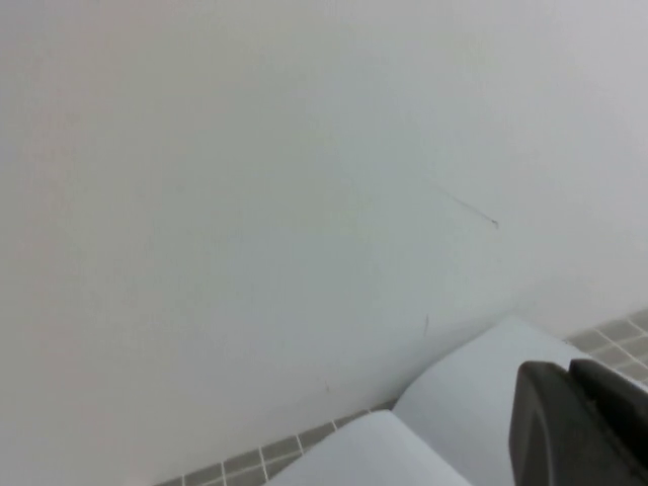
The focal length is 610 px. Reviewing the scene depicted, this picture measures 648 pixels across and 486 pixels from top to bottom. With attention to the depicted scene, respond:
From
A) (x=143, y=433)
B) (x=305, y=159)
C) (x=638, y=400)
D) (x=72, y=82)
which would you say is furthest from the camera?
(x=143, y=433)

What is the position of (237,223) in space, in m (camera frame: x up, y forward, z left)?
(0.028, 0.602, 0.082)

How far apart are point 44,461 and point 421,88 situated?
55.3 centimetres

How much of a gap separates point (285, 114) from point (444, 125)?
6.69 inches

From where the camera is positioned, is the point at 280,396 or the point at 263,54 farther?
the point at 280,396

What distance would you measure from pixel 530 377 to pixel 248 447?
0.681m

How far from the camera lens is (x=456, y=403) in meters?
0.703

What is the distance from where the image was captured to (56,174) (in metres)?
0.529

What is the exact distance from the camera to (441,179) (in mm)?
652

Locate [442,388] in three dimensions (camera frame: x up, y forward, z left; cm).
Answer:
(-16.3, 72.9, -14.5)

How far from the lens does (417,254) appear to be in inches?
27.05

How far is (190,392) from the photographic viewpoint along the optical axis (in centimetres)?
67.6

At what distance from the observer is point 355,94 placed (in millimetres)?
581

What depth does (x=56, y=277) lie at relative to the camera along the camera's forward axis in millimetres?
570

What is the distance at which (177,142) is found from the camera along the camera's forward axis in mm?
548

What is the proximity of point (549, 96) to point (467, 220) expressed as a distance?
15.4 centimetres

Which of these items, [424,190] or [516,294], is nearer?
[424,190]

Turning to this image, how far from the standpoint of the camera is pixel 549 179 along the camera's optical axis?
694 mm

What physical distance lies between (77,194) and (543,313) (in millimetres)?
569

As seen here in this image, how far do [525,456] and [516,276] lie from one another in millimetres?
671

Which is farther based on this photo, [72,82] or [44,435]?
[44,435]

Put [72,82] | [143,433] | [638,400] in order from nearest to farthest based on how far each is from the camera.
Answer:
[638,400] < [72,82] < [143,433]

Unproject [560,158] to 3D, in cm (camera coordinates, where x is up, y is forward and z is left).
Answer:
(10.4, 68.6, -26.7)
